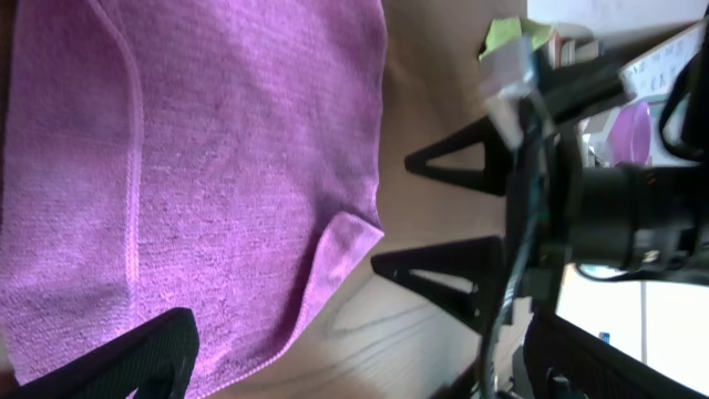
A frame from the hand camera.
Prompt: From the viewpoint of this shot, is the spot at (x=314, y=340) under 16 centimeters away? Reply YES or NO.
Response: NO

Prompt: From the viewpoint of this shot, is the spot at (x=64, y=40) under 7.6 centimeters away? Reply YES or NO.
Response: NO

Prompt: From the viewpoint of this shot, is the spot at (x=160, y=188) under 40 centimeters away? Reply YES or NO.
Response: YES

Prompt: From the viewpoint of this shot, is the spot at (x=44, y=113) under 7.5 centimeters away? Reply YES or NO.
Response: NO

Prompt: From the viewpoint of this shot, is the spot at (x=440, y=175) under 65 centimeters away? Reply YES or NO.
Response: YES

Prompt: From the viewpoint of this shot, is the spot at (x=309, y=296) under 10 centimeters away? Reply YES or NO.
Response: NO

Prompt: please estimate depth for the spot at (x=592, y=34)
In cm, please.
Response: In this image, the depth of the spot at (x=592, y=34) is roughly 115.3 centimeters.

